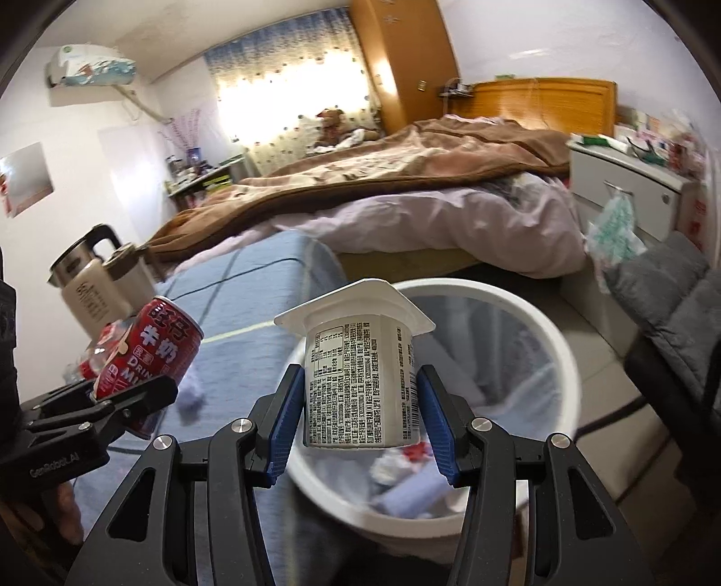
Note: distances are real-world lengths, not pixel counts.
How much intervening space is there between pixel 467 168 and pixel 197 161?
272.6cm

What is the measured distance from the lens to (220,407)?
0.221m

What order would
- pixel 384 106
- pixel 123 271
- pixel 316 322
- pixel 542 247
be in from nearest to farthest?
1. pixel 316 322
2. pixel 123 271
3. pixel 542 247
4. pixel 384 106

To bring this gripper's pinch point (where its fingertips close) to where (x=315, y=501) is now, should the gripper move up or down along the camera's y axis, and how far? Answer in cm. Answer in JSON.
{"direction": "down", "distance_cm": 8.6}

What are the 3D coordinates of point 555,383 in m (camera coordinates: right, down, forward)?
(0.154, 0.062, 0.171)

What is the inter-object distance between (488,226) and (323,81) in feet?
8.255

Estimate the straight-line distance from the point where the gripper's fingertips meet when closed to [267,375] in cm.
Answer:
14.5

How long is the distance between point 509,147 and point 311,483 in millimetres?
1070

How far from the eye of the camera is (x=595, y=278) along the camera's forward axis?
2.118 ft

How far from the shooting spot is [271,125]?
2.267 metres

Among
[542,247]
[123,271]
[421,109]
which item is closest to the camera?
[123,271]

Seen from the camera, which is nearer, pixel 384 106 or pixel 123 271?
pixel 123 271

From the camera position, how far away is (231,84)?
1.898 metres

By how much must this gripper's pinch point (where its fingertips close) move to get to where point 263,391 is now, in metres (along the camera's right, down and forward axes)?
(-0.085, 0.041, 0.098)

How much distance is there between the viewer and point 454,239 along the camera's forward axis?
680 mm

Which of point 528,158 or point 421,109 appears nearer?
point 528,158

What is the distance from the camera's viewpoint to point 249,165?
2428 mm

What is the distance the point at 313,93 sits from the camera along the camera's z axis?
2139 millimetres

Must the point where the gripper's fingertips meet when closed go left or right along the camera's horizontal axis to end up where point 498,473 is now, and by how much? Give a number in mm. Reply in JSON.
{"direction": "right", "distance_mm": 34}

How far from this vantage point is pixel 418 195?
640mm

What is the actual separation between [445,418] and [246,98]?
308.1 cm

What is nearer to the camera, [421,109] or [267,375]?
[267,375]

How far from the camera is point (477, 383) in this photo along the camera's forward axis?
0.316 m

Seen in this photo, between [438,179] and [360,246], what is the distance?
0.278 metres

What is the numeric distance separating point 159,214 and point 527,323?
8.757ft

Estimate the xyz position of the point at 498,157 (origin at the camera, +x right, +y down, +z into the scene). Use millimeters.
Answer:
(436, -456, 703)

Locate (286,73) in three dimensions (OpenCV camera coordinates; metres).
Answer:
(-0.707, -2.260, 1.962)
